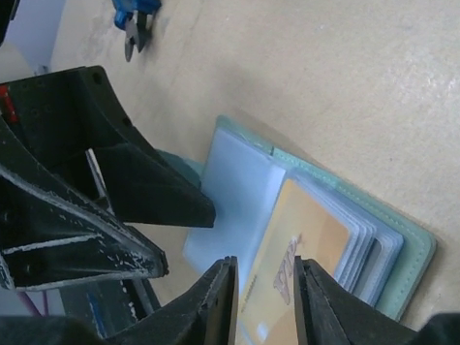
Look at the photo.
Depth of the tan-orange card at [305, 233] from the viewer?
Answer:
about 19.6 cm
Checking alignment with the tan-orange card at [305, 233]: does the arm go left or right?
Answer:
right
